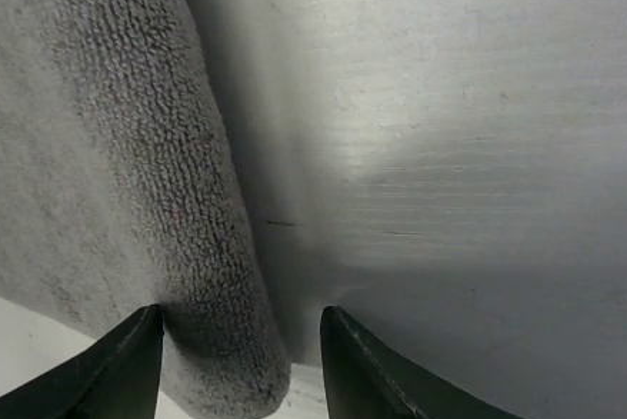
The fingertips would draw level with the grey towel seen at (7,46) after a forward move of 7 centimeters.
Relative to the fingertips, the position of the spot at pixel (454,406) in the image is lower.
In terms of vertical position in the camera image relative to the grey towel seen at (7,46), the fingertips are further down.
